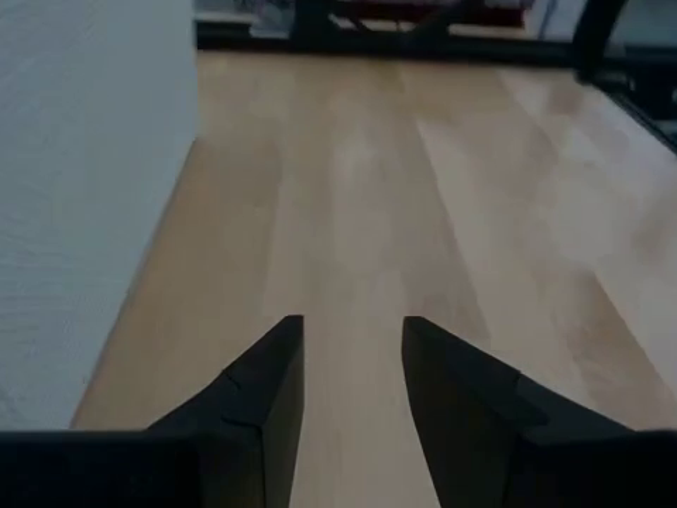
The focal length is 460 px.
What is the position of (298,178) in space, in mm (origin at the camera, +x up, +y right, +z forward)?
(60, -33, 366)

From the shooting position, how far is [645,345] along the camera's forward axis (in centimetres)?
26.6

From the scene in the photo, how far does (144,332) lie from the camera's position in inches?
9.45

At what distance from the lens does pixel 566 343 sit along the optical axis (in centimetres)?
26.2

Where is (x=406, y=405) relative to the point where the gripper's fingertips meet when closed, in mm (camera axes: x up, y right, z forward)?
(-53, 29, 113)

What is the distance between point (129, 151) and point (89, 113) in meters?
0.05

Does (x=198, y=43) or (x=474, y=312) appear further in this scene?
(x=198, y=43)

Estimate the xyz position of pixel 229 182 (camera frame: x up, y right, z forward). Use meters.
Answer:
(0.056, -0.086, 0.355)

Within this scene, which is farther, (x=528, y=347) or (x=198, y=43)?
(x=198, y=43)

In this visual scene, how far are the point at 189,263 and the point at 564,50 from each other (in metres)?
0.59

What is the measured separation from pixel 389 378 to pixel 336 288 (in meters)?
0.07

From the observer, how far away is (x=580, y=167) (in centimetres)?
42.1

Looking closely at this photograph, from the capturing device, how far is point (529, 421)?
62mm

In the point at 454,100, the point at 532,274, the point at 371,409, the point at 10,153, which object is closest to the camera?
the point at 10,153

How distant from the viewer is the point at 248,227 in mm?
314

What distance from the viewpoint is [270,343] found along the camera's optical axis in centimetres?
8.8

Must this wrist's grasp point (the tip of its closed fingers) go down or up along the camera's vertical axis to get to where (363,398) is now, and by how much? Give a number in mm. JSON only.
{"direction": "down", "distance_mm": 50}

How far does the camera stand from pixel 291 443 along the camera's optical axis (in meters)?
0.09

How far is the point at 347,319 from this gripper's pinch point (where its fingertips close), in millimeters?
151

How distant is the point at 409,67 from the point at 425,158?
23.6cm

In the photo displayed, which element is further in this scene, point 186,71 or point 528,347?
point 186,71

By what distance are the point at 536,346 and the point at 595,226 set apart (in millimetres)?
143

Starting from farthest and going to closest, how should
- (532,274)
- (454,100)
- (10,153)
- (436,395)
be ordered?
(454,100), (532,274), (10,153), (436,395)

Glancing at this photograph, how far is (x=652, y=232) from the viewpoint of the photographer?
352 millimetres

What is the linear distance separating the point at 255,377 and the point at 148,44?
247 millimetres

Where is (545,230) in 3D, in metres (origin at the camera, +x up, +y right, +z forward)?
(0.017, 0.151, 0.342)

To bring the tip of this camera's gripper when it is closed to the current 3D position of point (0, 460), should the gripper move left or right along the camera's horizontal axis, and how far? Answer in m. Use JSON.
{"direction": "left", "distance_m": 0.030}
